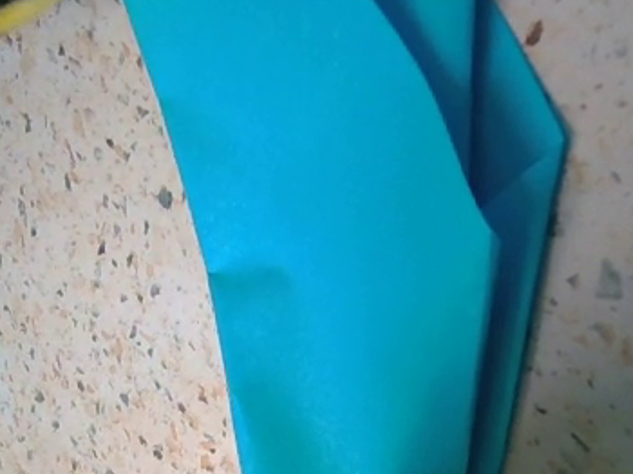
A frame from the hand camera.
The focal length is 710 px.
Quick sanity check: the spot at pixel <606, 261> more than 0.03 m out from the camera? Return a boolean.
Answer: True
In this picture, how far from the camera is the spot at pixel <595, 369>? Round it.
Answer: 0.07 m.
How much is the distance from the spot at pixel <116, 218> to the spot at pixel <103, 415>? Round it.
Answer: 0.04 m.
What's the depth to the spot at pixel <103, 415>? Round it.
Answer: 0.14 m.
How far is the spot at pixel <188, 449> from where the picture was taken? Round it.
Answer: 0.12 m.
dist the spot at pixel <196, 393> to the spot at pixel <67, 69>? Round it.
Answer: 0.06 m.
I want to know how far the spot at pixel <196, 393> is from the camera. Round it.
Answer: 0.12 m.
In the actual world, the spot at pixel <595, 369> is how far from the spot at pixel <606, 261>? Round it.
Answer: 0.01 m.
